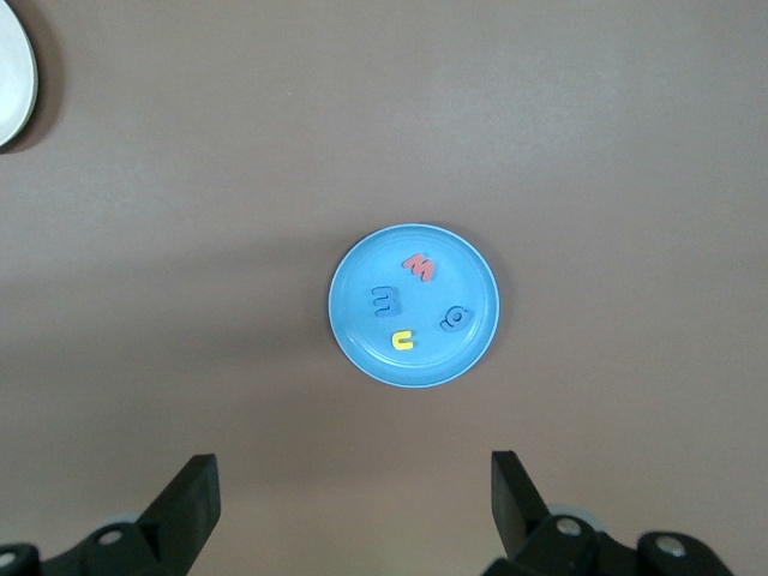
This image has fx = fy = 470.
What distance is the blue round plate from the camera at? In metres, please.
=> 0.555
i wonder if the blue round plate is wider than 0.091 m
(yes/no)
=> yes
